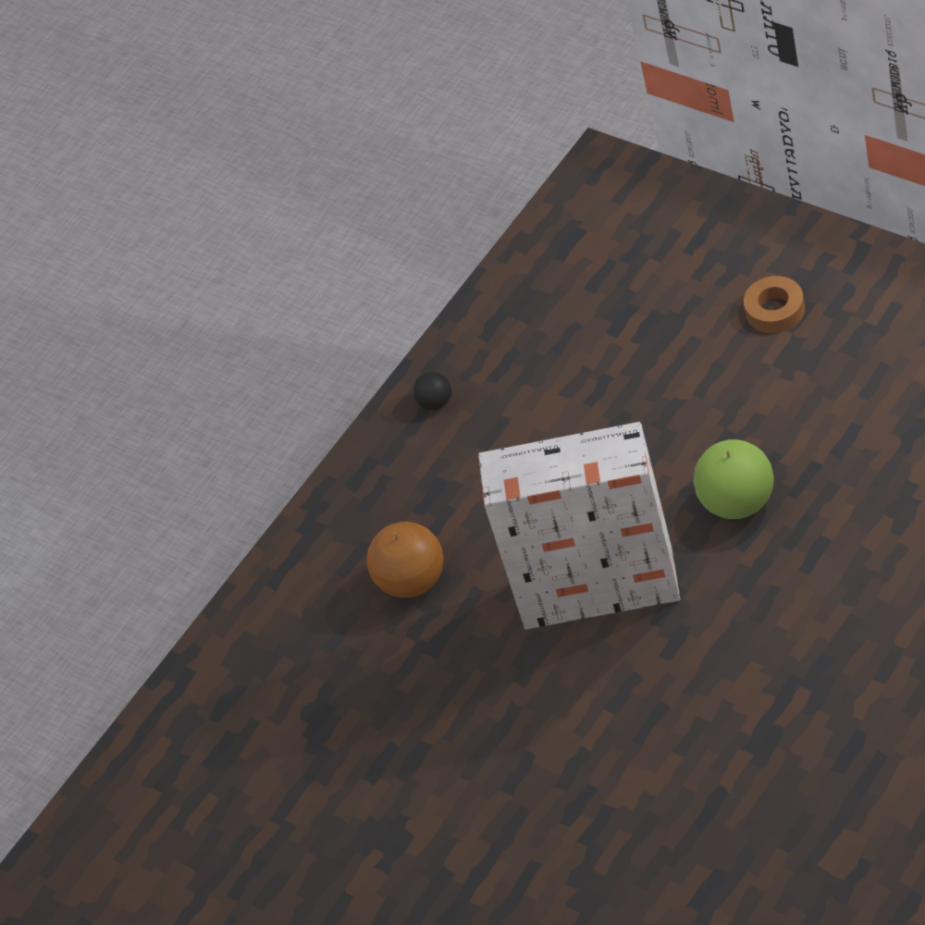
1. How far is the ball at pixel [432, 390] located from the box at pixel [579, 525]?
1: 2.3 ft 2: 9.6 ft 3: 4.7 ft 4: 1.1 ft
4: 1.1 ft
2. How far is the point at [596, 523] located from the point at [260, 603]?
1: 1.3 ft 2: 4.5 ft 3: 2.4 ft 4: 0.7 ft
1: 1.3 ft
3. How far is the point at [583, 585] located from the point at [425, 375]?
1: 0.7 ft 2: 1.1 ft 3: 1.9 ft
2: 1.1 ft
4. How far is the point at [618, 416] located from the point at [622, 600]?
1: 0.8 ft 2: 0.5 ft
1: 0.8 ft
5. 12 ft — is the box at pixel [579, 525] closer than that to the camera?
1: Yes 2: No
1: Yes
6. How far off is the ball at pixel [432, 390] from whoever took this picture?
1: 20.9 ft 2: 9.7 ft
2: 9.7 ft
